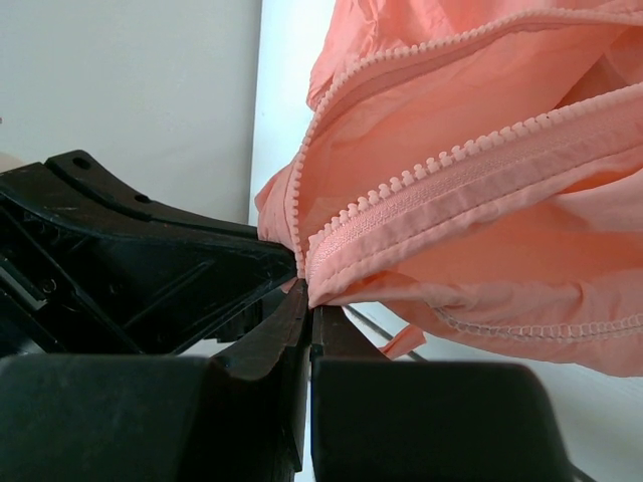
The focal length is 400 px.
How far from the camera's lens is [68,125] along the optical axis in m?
0.658

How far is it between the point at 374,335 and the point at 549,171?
1.178 ft

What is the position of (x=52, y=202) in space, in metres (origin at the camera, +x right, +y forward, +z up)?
(-0.110, 0.154, 0.014)

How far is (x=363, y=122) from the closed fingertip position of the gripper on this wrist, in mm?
72

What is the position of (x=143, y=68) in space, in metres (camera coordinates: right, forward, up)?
(-0.332, 0.692, 0.300)

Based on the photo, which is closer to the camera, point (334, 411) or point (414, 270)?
point (334, 411)

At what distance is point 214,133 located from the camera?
773 mm

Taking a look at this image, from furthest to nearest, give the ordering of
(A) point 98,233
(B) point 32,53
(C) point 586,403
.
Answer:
(B) point 32,53 > (C) point 586,403 > (A) point 98,233

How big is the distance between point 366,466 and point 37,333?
17.5cm

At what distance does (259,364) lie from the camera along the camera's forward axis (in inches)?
2.86

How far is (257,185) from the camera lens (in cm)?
77.8

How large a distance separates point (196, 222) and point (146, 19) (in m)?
0.679

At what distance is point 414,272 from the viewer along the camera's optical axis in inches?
5.18

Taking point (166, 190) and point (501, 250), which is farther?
point (166, 190)

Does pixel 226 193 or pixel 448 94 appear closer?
pixel 448 94

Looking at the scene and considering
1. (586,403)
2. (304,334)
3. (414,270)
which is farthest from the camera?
(586,403)

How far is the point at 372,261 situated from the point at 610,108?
71 mm

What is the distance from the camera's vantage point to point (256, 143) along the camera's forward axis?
0.781 m

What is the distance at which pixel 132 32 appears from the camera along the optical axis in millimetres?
671

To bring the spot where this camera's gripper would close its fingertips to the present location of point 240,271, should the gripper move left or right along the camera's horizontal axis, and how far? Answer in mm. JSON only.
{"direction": "left", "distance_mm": 31}

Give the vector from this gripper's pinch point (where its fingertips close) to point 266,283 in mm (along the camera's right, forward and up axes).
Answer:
(-21, 15, 0)

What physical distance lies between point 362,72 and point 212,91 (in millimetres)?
683

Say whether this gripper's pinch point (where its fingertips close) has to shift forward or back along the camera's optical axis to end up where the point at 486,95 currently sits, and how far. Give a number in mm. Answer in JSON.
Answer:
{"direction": "forward", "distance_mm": 22}

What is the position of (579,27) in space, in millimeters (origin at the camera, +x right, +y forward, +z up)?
(105, 164, 89)

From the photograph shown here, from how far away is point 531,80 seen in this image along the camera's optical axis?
172 mm

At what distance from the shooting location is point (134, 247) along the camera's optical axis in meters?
0.156

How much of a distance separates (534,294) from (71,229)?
175 mm
